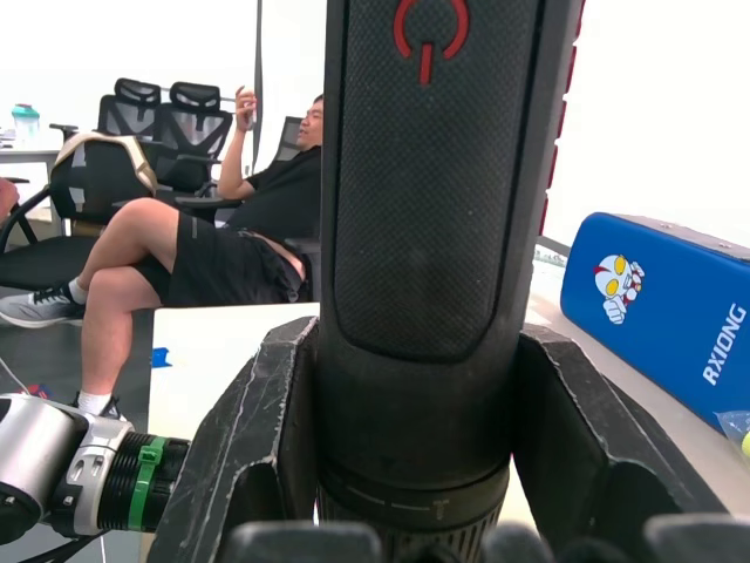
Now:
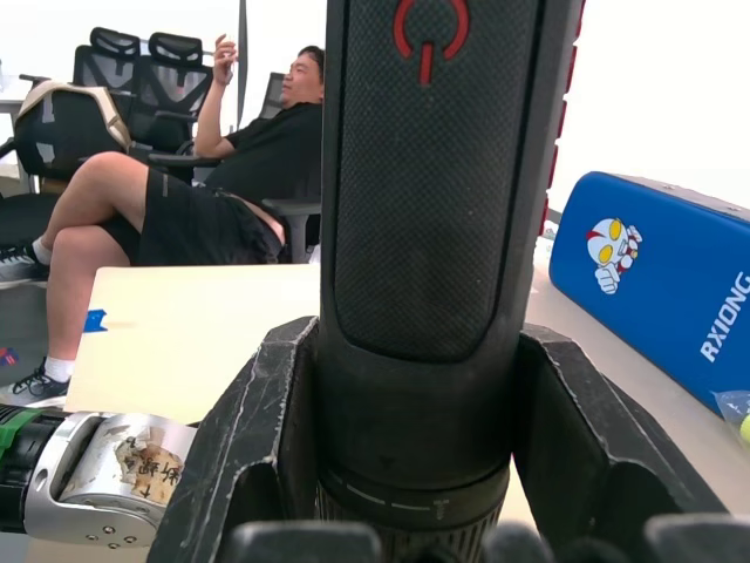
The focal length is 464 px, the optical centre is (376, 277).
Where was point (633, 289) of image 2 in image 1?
[639, 319]
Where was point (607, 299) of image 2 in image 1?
[615, 329]
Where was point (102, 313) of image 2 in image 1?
[165, 351]
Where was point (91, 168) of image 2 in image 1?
[127, 214]
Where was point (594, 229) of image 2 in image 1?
[601, 264]
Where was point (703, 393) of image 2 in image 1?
[707, 414]
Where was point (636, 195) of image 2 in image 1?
[637, 233]
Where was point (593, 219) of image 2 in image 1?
[599, 256]
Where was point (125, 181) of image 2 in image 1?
[158, 224]
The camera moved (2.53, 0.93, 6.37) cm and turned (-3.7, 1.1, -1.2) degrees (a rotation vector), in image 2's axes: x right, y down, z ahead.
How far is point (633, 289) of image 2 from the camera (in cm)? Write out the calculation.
Same point in image 1: (639, 319)
Lens distortion: small
With the camera's turn undone = (639, 319) rotated by (3.7, -1.1, 1.2) degrees = (626, 294)
Parallax in x = 626 - 633 = -7 px, too small to triangulate
Depth by eye: about 57.7 cm
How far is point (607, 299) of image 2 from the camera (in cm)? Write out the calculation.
Same point in image 1: (615, 329)
Lens distortion: small
With the camera's turn undone = (615, 329) rotated by (3.7, -1.1, 1.2) degrees = (602, 303)
Parallax in x = 602 - 607 = -5 px, too small to triangulate
Depth by eye: about 61.2 cm
